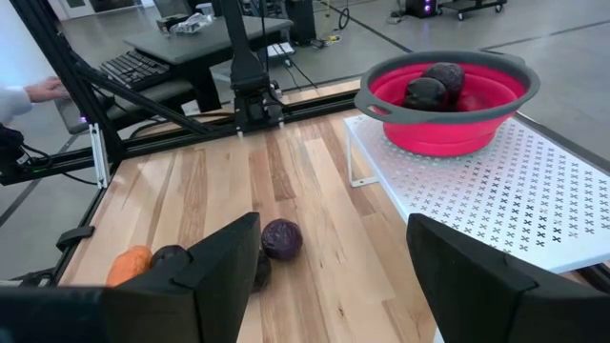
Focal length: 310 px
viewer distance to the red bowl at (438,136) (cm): 34.8
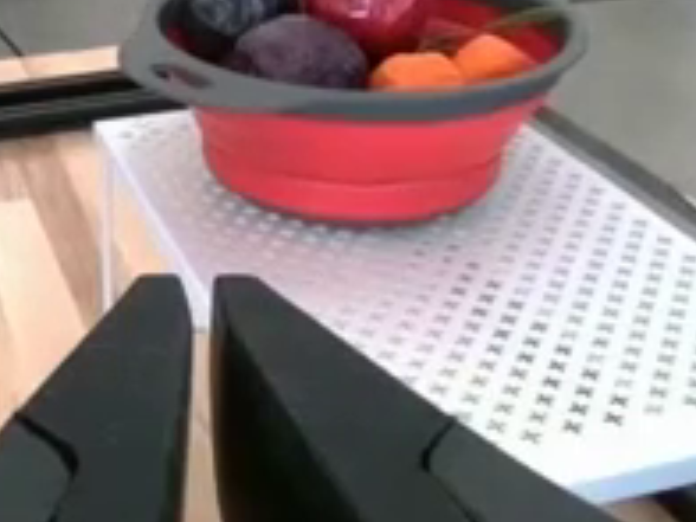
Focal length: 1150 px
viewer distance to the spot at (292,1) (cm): 52.9
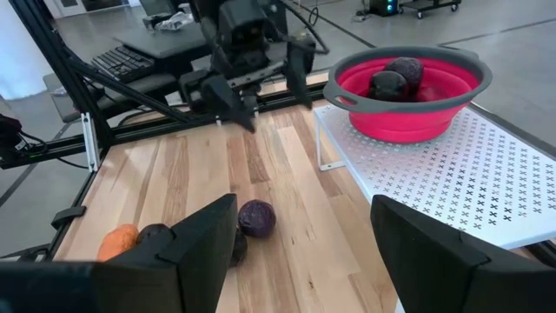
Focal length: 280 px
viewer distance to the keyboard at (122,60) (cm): 108.4
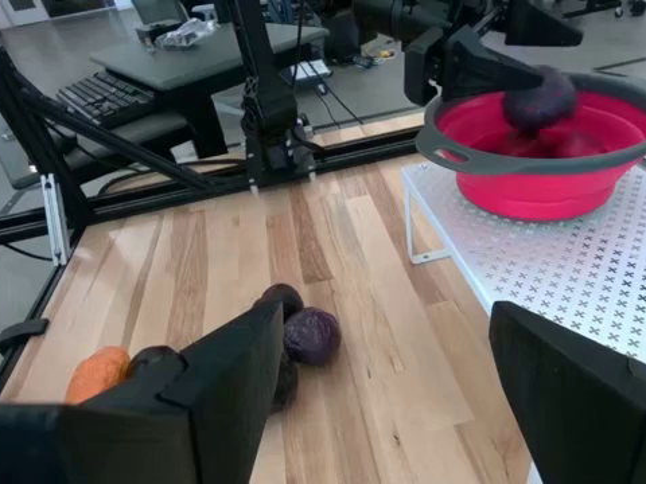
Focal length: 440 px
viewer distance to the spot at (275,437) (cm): 41.2
